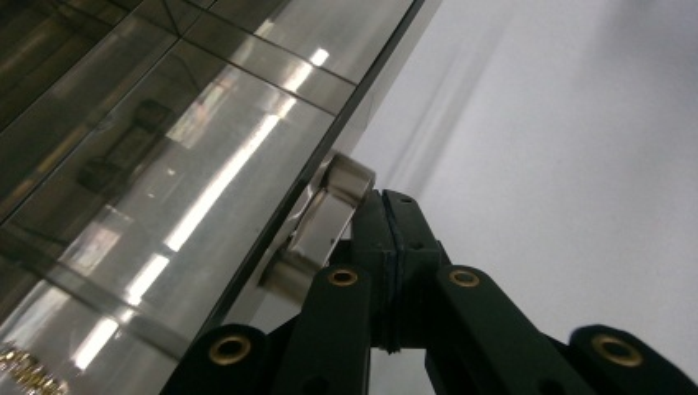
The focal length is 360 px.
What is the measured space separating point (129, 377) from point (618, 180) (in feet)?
0.598

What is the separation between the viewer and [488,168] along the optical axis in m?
0.143

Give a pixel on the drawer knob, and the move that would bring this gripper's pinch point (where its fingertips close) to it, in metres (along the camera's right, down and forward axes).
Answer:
(323, 224), offset (-0.016, -0.001, -0.022)

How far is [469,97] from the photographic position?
0.509 feet

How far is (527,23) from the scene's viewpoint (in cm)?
17.1

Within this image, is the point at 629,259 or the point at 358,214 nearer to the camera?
the point at 358,214

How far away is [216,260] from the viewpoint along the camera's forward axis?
4.48 inches

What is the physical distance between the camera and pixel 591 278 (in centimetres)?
12.7

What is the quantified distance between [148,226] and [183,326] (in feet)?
0.120

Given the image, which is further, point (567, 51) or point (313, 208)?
point (567, 51)

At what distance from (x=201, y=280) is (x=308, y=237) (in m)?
0.044

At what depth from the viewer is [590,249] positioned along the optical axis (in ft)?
0.430

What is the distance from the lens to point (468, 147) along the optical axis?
0.146m

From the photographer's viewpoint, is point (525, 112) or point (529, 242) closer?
point (529, 242)

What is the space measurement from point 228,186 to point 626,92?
0.570 feet

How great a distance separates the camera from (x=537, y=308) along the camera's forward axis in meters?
0.123

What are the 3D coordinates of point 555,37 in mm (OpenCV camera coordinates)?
(98, -76, 168)

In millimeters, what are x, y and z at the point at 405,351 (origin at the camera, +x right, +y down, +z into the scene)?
(16, 45, 104)
